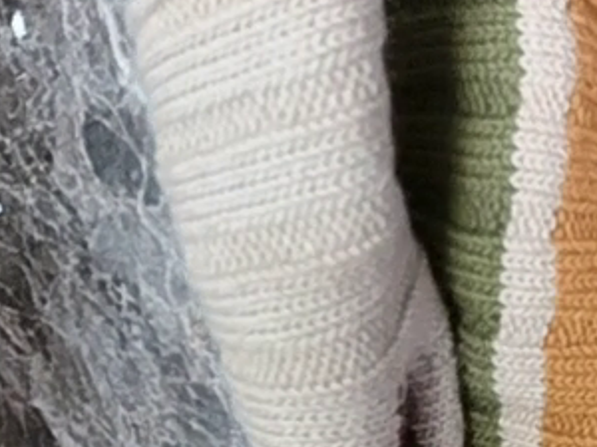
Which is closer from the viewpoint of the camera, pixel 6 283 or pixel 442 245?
pixel 442 245

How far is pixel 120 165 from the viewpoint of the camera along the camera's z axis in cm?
10.9

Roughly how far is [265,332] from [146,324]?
0.048 meters

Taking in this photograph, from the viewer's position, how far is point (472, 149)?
73mm

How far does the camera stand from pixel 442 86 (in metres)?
0.074

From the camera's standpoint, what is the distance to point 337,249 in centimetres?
6.4

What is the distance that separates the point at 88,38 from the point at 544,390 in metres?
0.089

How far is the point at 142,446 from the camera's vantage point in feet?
0.370

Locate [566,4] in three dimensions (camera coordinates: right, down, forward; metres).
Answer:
(0.029, -0.024, 0.068)

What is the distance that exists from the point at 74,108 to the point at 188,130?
0.177 ft

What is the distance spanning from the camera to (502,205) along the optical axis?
72 millimetres

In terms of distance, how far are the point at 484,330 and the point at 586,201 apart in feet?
0.062

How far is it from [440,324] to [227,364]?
0.025 meters

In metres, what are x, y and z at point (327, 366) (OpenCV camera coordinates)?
(0.003, 0.014, 0.067)

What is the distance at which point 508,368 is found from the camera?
7.6cm

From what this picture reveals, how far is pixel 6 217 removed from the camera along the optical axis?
0.118 metres

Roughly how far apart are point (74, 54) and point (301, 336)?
0.071 metres

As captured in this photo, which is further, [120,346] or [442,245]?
[120,346]

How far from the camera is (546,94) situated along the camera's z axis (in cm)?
6.9

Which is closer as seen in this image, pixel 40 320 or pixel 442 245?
pixel 442 245

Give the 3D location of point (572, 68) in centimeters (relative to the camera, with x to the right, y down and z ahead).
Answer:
(2.9, -1.7, 6.8)
